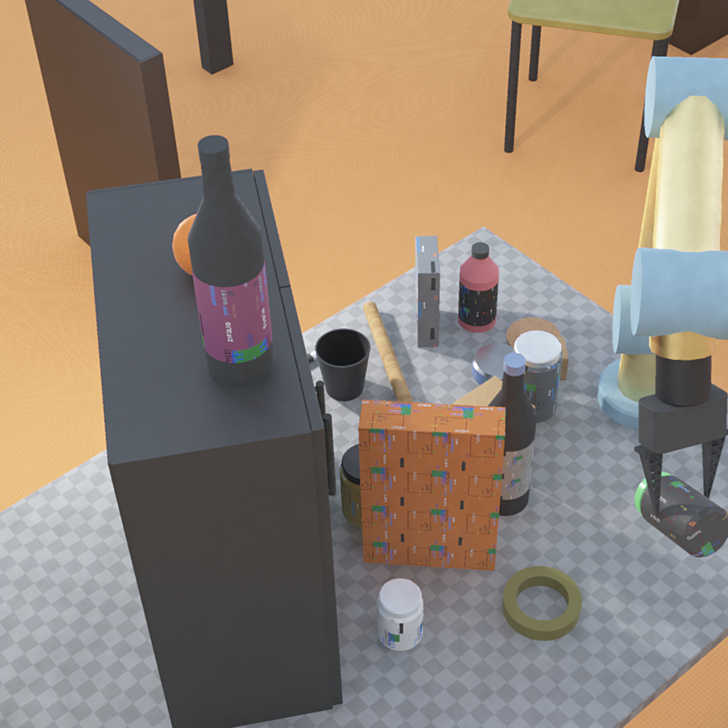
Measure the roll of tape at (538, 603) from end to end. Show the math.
True size ≈ 11.2 cm
Edges: (502, 603), (581, 603)
Apparent size = 581 − 502 = 79 px
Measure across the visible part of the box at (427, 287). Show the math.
True size ≈ 19.3 cm
Edges: (427, 236), (427, 346)
Apparent size = 346 − 236 = 110 px
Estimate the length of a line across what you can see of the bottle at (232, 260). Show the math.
True size ≈ 7.3 cm
Edges: (191, 265), (263, 257)
Apparent size = √((263 − 191)² + (265 − 257)²) = 72 px
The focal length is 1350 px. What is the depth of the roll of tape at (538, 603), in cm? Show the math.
Distance = focal length × true size ÷ apparent size = 1350 × 11.2 ÷ 79 = 191.4 cm
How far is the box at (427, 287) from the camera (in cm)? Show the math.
Distance = focal length × true size ÷ apparent size = 1350 × 19.3 ÷ 110 = 236.9 cm
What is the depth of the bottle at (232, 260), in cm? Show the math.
Distance = focal length × true size ÷ apparent size = 1350 × 7.3 ÷ 72 = 136.9 cm
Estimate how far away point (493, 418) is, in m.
1.799
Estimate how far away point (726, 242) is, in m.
3.625
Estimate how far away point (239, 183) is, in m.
1.742
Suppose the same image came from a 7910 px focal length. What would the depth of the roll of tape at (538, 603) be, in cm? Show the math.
Distance = focal length × true size ÷ apparent size = 7910 × 11.2 ÷ 79 = 1121.4 cm
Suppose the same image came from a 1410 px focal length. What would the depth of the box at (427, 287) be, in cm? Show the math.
Distance = focal length × true size ÷ apparent size = 1410 × 19.3 ÷ 110 = 247.4 cm
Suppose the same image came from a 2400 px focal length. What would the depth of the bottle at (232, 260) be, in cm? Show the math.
Distance = focal length × true size ÷ apparent size = 2400 × 7.3 ÷ 72 = 243.3 cm
